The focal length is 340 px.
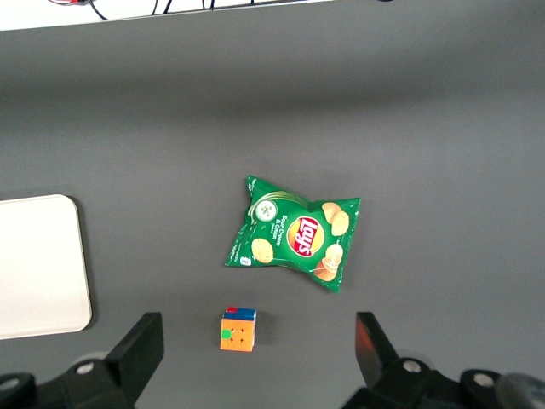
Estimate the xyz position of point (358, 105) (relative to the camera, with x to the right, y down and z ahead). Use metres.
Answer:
(0.134, -0.162, 0.565)

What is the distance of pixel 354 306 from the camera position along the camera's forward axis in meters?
0.594

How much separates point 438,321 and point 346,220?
0.249 metres

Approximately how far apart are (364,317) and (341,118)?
1.572 feet

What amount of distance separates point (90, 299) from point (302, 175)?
0.443m

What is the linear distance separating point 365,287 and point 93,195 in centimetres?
50.5

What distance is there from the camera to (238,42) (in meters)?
0.571

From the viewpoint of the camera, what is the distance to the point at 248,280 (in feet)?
1.945

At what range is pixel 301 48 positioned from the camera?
56.5 cm

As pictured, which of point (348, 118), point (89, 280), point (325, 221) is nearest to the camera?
point (325, 221)

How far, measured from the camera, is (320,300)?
0.587m

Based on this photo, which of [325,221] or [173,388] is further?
[173,388]

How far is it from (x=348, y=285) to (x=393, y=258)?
0.090m

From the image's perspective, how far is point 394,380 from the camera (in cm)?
9.6

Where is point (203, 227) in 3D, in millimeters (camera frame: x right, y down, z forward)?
(-131, 44, 593)

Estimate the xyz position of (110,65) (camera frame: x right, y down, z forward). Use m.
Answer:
(-0.288, -0.236, 0.586)

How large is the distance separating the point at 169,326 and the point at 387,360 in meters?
0.597

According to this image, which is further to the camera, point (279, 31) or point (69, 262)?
point (69, 262)

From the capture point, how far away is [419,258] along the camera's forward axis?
57.5cm

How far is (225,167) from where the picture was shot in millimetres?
584

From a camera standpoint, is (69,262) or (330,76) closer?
(330,76)

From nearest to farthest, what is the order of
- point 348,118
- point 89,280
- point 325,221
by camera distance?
1. point 325,221
2. point 348,118
3. point 89,280

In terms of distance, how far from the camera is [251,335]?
1.798 feet
